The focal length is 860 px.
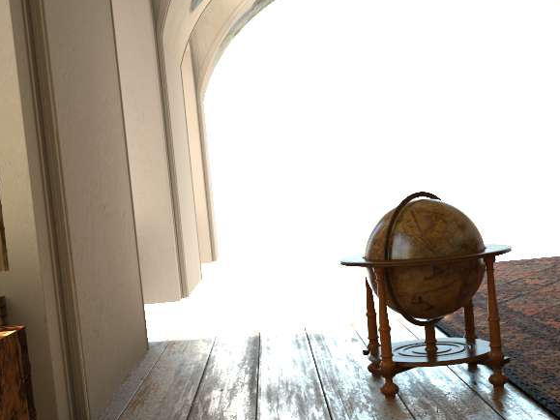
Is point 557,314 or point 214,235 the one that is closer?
point 557,314

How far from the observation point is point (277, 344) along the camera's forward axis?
8.75 meters

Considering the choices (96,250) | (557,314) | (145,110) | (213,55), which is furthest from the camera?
(213,55)

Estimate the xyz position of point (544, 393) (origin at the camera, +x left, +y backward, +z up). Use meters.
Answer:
(-1.77, -5.74, -1.23)

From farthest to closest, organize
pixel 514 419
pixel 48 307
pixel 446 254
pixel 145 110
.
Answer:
1. pixel 145 110
2. pixel 446 254
3. pixel 48 307
4. pixel 514 419

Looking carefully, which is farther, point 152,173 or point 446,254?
point 152,173

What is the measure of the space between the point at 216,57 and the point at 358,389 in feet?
55.7

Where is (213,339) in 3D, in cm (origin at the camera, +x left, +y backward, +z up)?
(74, -943, -143)

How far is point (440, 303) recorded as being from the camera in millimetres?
6177

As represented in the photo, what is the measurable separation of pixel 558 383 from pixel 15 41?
14.2 ft

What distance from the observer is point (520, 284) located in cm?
1158

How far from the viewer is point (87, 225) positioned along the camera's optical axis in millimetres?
6767

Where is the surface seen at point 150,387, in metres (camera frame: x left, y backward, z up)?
(1.10, -7.17, -1.50)

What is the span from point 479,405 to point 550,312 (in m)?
3.73

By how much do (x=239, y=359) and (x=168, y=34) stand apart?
798 centimetres

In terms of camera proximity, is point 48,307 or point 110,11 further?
point 110,11

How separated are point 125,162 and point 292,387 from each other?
3430 mm

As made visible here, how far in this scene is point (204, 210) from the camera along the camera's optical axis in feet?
70.0

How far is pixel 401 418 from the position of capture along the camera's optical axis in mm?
5523

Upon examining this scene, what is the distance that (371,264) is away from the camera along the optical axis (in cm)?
606

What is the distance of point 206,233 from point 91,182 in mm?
14274

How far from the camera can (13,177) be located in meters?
5.59

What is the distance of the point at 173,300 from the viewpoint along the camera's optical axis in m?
13.5
